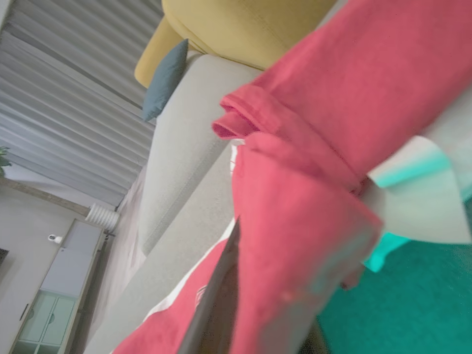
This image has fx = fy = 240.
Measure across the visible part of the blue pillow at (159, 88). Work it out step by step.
Physical size ≈ 60.8 cm
Opposite edges: (142, 117), (188, 40)
Size in pixels = √((188 − 142)² + (117 − 40)²) = 90 px
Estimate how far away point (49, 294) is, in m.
2.017
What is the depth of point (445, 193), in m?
0.089
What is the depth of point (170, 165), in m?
0.623
